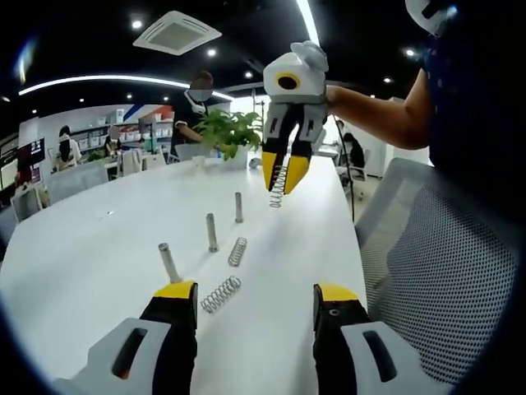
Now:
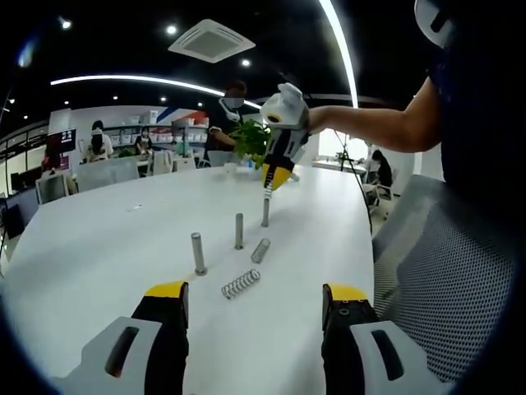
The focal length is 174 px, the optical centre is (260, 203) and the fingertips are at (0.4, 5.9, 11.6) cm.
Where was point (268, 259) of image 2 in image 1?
[247, 260]
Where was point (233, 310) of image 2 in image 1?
[217, 323]
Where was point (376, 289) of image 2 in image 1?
[365, 281]
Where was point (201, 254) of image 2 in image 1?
[173, 265]
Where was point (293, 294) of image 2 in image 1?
[279, 298]
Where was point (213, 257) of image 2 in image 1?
[187, 264]
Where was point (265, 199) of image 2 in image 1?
[237, 193]
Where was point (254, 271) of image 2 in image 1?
[233, 278]
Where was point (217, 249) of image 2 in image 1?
[191, 255]
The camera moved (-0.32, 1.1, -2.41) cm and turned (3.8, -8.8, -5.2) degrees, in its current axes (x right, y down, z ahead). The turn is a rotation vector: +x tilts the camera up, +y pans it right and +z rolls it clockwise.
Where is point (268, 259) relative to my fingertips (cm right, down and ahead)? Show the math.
Same point in image 1: (247, 260)
Lens distortion: small
Without the rotation = (247, 260) rotated by (-3.8, 8.8, 5.2) degrees = (268, 273)
Disparity in y = 273 - 259 = 14 px
Pixels from centre = 273 - 203 = 70 px
Depth = (focal length × move down - pixels from centre × move ahead) / disparity = (174 × 1.1 - 70 × (-2.41)) / 14 = (191.4 - (-168.7)) / 14 = 360.1 / 14 = 25.7 cm
Right of the camera ≈ 1.4 cm
Down from the camera ≈ 8.5 cm
Offset = (right, down, depth) - fingertips = (1.4, 8.5, 25.7) - (0.4, 5.9, 11.6) = (1.0, 2.6, 14.1) cm
Is that point where the fingertips would close? no
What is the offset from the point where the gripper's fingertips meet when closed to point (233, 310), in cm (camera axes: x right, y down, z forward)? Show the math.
Same point in image 1: (217, 323)
Lens distortion: too large to triangulate
Depth by eye ≈ 15.6 cm
Right of the camera ≈ -2.8 cm
Down from the camera ≈ 11.1 cm
Offset = (right, down, depth) - fingertips = (-2.8, 11.1, 15.6) - (0.4, 5.9, 11.6) = (-3.2, 5.2, 4.0) cm
Is that point where the fingertips would close? no
